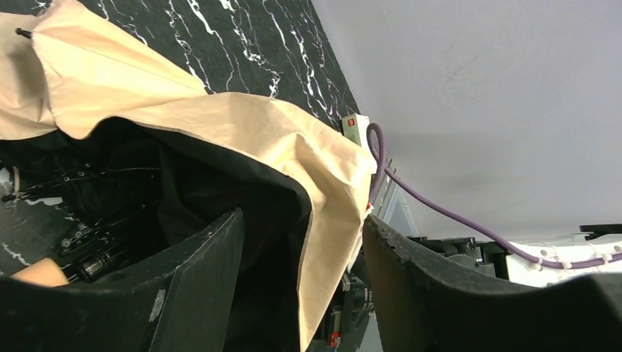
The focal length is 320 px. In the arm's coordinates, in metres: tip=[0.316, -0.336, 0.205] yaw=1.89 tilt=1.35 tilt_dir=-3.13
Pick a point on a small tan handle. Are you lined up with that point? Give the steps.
Small tan handle: at (42, 274)
Going straight down, the gripper lands at: (287, 218)
Gap right in the image ≈ -0.056 m
Gap up in the image ≈ -0.026 m
Image right, in the arm's axes = (cos(yaw), sin(yaw)) = (cos(1.89), sin(1.89)) = (-0.314, 0.949)
Image up, in the arm's axes = (-sin(yaw), cos(yaw)) = (-0.949, -0.314)
Move = gap right * image right + gap up * image up = -0.056 * (-0.314, 0.949) + (-0.026) * (-0.949, -0.314) = (0.042, -0.045) m
Target = tip + move = (0.316, -0.336) + (0.042, -0.045) = (0.358, -0.381) m
Distance to move = sqrt(0.042^2 + (-0.045)^2) = 0.062 m
Lined up (within 0.02 m)? 0.062 >= 0.02, so no
